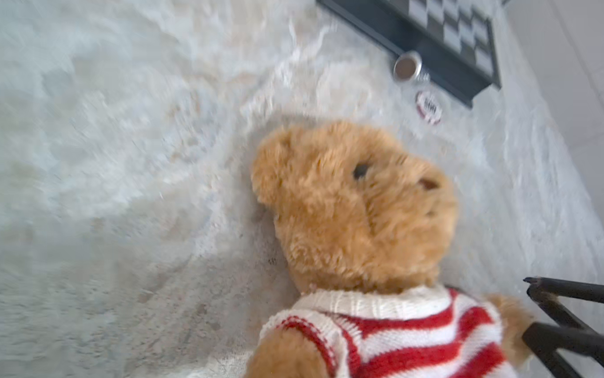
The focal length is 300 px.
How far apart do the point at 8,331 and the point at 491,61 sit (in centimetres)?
53.8

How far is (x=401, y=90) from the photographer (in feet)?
1.241

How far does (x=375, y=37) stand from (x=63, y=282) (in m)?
0.381

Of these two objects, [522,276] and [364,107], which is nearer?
[364,107]

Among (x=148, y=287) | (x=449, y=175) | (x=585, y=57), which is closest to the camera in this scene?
(x=148, y=287)

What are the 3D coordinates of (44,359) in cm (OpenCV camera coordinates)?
(-13.1, 8.0, 13.0)

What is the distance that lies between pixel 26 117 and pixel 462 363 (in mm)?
280

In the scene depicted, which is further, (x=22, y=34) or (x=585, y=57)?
(x=585, y=57)

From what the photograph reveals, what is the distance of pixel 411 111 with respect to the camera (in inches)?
14.67

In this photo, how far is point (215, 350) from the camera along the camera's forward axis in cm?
17.1

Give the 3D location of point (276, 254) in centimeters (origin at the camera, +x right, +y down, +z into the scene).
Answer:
(-2.0, 4.7, 21.7)

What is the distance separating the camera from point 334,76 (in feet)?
1.074

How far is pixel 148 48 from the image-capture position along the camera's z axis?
0.230 metres

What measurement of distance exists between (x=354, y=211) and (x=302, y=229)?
0.032 meters

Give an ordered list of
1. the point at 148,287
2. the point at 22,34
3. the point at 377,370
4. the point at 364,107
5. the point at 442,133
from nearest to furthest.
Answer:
1. the point at 377,370
2. the point at 148,287
3. the point at 22,34
4. the point at 364,107
5. the point at 442,133

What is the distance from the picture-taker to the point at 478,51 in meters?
0.423

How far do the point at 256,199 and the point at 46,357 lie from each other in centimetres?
15.2

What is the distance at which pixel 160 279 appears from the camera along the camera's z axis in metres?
0.172

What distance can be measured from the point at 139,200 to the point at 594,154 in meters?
0.742

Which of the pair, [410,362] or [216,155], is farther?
[216,155]

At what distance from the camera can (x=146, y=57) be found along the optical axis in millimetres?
227

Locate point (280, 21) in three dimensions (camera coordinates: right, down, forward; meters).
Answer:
(-0.024, -0.152, 0.317)

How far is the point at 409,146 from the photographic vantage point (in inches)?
13.69
